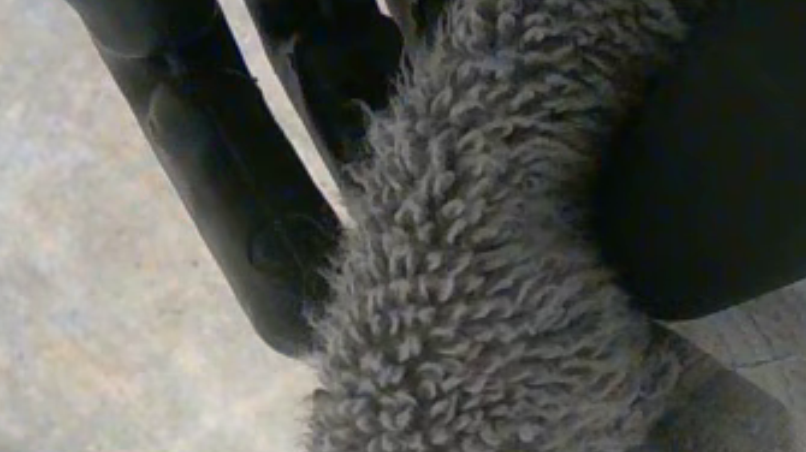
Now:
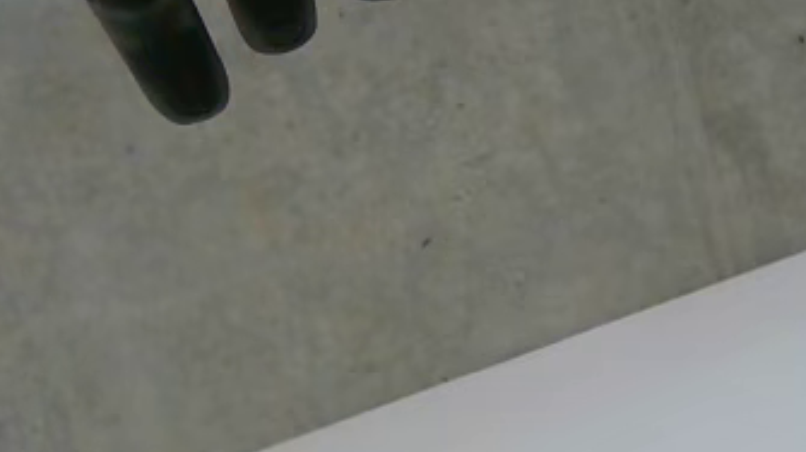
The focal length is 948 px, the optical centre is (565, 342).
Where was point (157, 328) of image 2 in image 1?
[281, 411]
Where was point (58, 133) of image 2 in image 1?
[128, 274]
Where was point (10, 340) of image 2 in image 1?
out of view
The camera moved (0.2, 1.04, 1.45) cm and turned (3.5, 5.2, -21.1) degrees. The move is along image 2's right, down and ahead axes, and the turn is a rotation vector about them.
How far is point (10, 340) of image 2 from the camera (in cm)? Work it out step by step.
Same point in image 1: out of view, so can't triangulate
Estimated depth ≈ 61.7 cm
